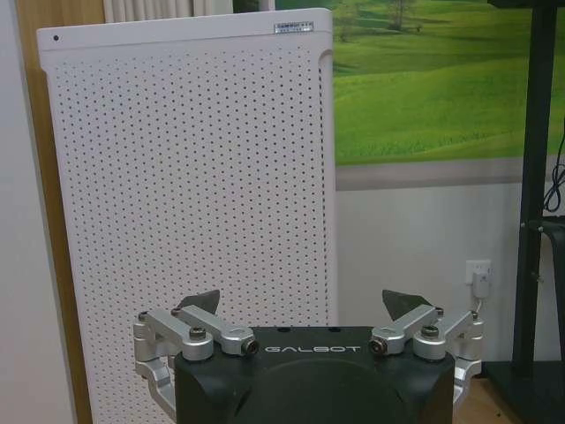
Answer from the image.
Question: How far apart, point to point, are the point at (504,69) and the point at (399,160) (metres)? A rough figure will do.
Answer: approx 0.42 m

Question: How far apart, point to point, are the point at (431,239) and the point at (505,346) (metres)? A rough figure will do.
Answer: approx 0.47 m

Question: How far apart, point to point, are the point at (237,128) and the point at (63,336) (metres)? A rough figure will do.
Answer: approx 0.60 m

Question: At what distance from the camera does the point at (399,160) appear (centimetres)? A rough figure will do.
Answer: Its depth is about 114 cm.

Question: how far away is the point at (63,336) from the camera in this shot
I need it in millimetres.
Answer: The point at (63,336) sits about 767 mm away.

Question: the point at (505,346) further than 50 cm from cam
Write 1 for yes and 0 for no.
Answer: 1

